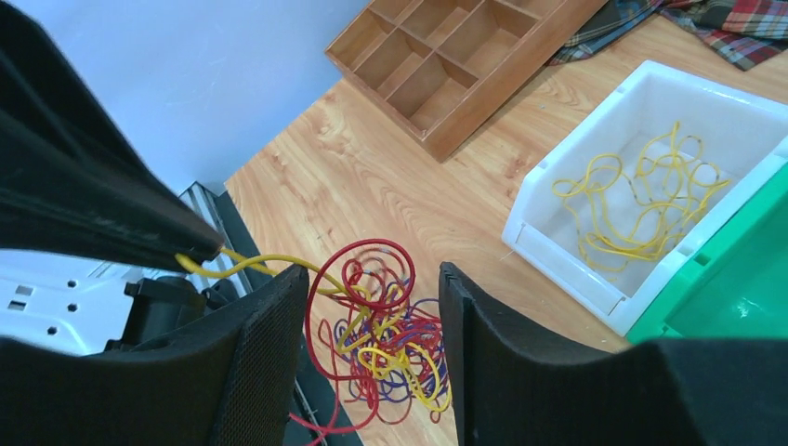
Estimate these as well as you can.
In the comparison of the wooden divider tray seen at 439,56 and the organizer seen at 737,120, the gripper's nearest is the organizer.
